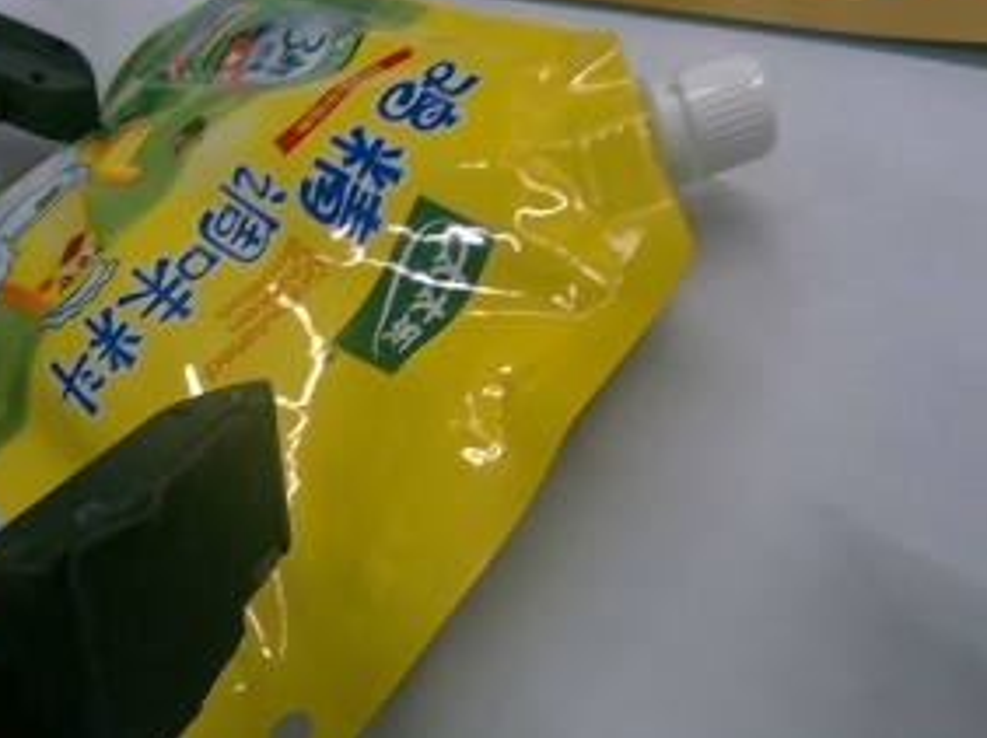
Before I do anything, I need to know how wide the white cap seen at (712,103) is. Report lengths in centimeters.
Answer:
Approx. 2.1cm.
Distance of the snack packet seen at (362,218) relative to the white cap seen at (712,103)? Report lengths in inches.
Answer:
Approx. 2.8in.
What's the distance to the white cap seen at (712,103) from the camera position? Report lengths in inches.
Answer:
Approx. 5.4in.
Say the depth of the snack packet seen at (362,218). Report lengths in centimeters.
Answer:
Approx. 14.9cm.
